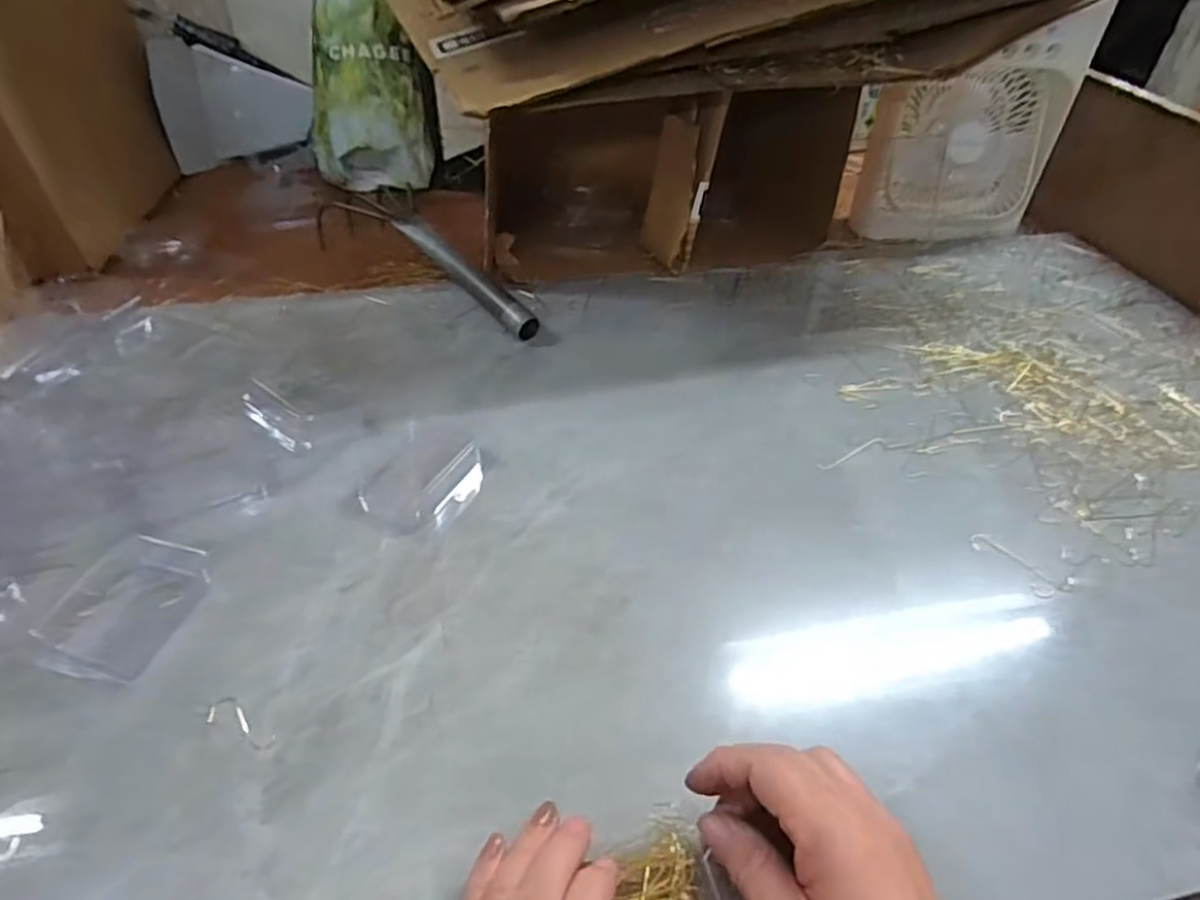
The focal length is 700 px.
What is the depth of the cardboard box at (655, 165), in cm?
73.8
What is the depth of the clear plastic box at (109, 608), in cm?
40.8
